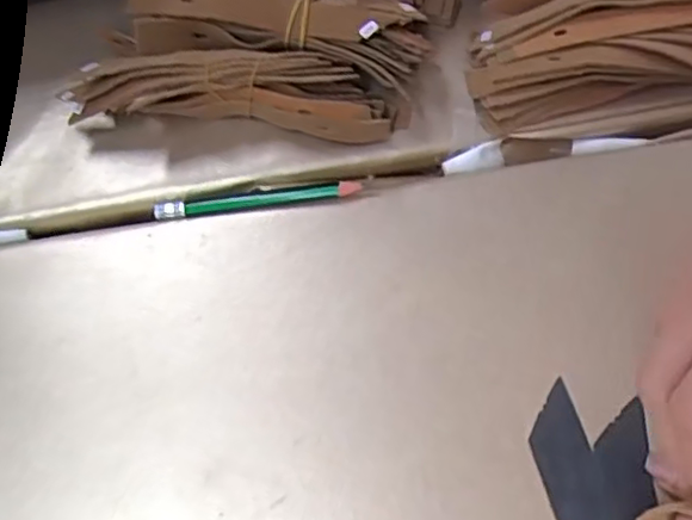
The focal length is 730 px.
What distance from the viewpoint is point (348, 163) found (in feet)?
1.162

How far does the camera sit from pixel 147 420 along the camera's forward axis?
30.8 cm

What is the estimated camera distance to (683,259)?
318 mm

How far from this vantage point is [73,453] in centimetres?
30.5

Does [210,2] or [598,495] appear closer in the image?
[598,495]

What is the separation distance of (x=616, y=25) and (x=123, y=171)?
0.248m

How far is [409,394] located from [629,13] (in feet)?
0.693

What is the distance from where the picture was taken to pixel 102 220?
34.7 cm

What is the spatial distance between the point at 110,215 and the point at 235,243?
63 millimetres

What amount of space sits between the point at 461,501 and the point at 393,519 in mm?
28

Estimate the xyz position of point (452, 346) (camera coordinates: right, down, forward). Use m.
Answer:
(0.046, 0.038, 0.317)

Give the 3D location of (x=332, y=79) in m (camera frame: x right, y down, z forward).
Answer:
(-0.006, -0.083, 0.336)

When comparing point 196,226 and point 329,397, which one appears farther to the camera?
point 196,226

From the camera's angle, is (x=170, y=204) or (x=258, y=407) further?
(x=170, y=204)

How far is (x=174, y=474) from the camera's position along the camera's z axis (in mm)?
299

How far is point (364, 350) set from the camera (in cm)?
31.7

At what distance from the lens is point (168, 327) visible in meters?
0.323

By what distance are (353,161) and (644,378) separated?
174 millimetres

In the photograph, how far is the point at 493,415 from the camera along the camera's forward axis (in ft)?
0.994

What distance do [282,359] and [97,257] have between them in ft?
0.330

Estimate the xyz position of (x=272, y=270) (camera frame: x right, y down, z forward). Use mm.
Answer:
(-33, 5, 332)
